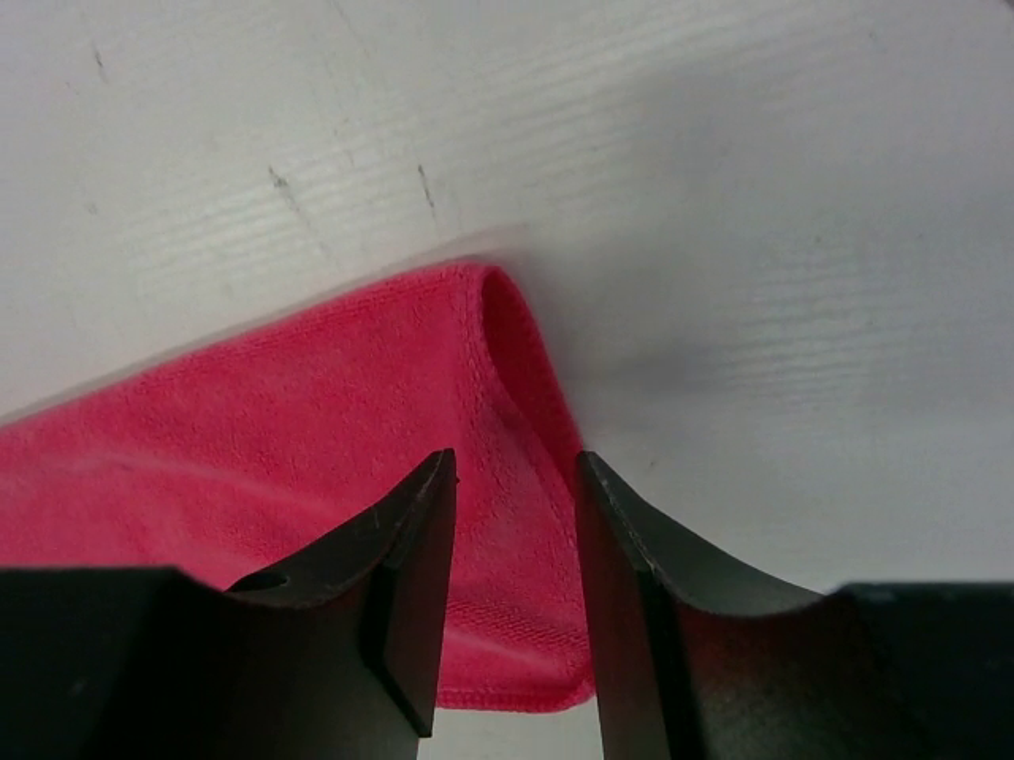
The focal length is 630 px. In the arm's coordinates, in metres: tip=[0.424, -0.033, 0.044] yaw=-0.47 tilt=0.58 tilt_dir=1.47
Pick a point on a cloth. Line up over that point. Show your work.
Cloth: at (213, 463)
Spot straight below the gripper: (535, 425)
Gap right in the picture ≈ -0.110 m
Gap up in the picture ≈ -0.024 m
Picture right, in the arm's axes = (cos(yaw), sin(yaw)) = (cos(-0.47), sin(-0.47)) = (0.892, -0.453)
Picture up, in the arm's axes = (-sin(yaw), cos(yaw)) = (0.453, 0.892)
Move = gap right · picture right + gap up · picture up = -0.110 · (0.892, -0.453) + (-0.024) · (0.453, 0.892) = (-0.109, 0.028) m
Goal = tip + move = (0.424, -0.033) + (-0.109, 0.028) = (0.315, -0.005) m
Length of the move = √((-0.109)² + 0.028²) = 0.113 m
Lined up already (within 0.02 m)? 0.113 ≥ 0.02, so no
